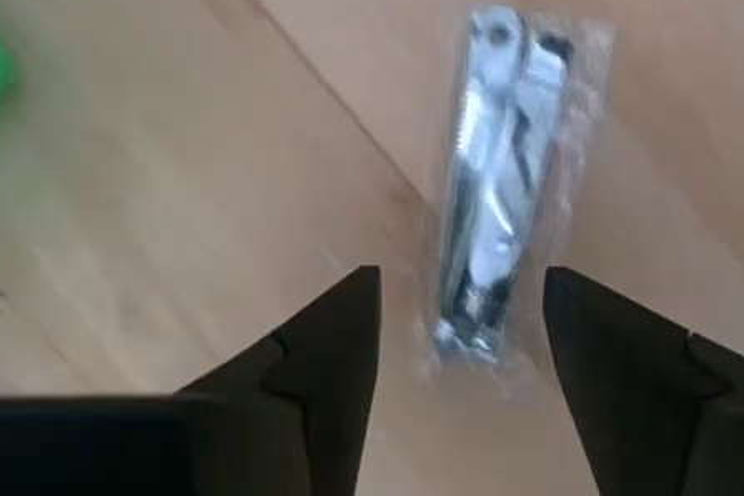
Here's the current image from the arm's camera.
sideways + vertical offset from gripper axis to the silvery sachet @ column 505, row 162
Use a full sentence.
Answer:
To line the gripper up with the silvery sachet @ column 505, row 162 in its own frame, it should move 0.01 m to the right and 0.02 m up.
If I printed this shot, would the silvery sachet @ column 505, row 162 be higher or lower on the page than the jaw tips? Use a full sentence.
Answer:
The silvery sachet @ column 505, row 162 is higher in the shot.
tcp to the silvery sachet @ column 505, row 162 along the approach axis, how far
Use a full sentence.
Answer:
In the gripper's forward direction, the gap from the tips to the silvery sachet @ column 505, row 162 measures 0.02 m.
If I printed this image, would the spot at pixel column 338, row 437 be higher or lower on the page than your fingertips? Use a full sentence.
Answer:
In the image, the spot at pixel column 338, row 437 appears lower than the fingertips.
